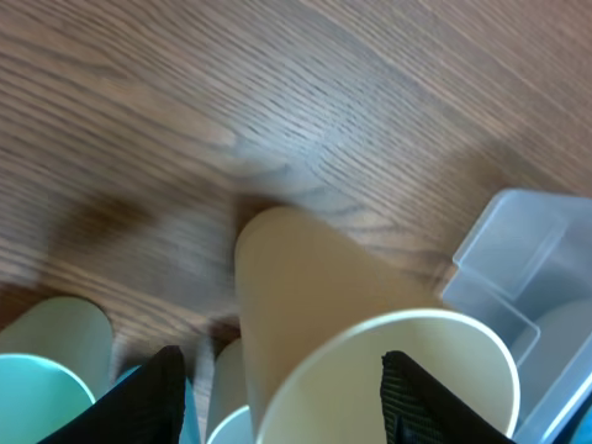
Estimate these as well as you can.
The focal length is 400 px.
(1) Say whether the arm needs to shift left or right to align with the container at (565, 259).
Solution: right
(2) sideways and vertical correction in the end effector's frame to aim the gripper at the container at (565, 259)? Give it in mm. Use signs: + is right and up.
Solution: [220, -91]
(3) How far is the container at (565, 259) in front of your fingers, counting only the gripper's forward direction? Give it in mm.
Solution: 198
